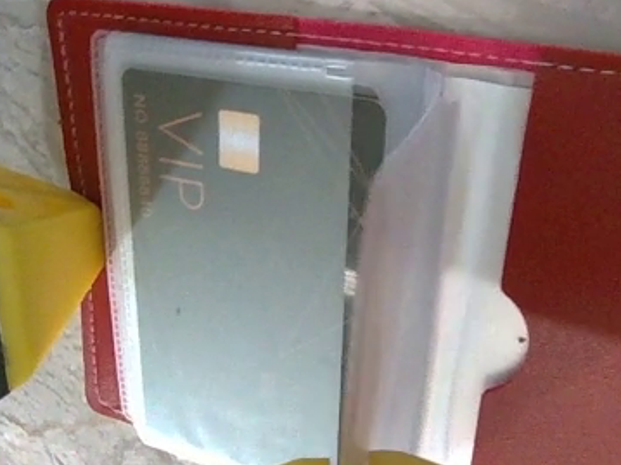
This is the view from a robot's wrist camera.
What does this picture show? An open red card holder with white stitching lies on a marbled surface, with a grey VIP card in its clear plastic sleeves and yellow gripper parts at the edges of the view.
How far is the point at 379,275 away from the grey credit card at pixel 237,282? 31 millimetres
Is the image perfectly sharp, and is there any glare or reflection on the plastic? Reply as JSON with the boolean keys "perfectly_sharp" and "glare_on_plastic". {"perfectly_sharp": false, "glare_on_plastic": true}
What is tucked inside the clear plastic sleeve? A grey VIP card
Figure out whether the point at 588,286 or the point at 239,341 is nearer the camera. The point at 588,286
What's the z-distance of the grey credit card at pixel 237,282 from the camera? 135 millimetres
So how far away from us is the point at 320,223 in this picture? 123 millimetres
